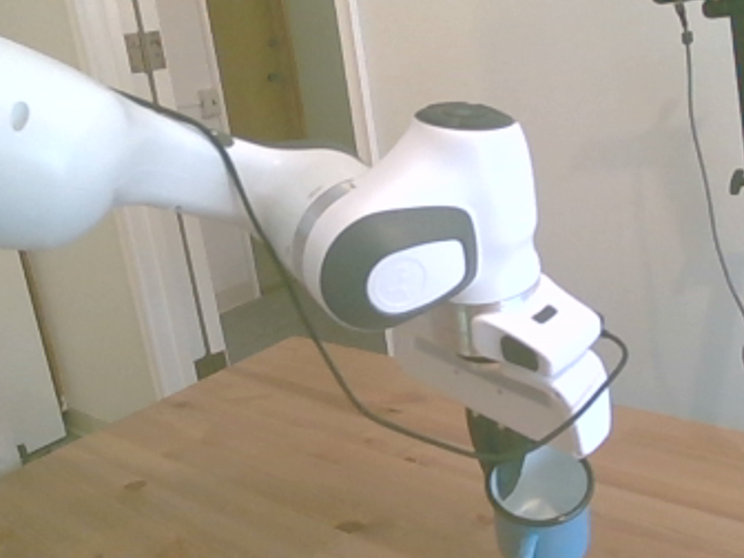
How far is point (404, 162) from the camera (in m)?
0.57
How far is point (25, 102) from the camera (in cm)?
42.1
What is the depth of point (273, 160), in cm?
63.2
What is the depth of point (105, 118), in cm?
45.4
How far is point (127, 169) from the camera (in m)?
0.48
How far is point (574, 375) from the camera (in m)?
0.62
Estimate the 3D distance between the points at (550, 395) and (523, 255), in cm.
10.6
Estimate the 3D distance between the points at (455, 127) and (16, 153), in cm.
26.5
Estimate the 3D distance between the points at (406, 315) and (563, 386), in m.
0.13
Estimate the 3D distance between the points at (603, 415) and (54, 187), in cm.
40.3
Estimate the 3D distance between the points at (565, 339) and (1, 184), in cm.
37.0
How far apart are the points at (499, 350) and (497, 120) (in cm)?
16.4
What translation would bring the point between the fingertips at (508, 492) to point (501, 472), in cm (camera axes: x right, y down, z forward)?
-0.8, -2.4, -2.6
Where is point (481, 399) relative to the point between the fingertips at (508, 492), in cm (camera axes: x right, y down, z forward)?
-2.7, -9.1, -6.2
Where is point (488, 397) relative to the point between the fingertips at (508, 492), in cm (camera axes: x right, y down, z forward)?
-2.2, -9.4, -6.9
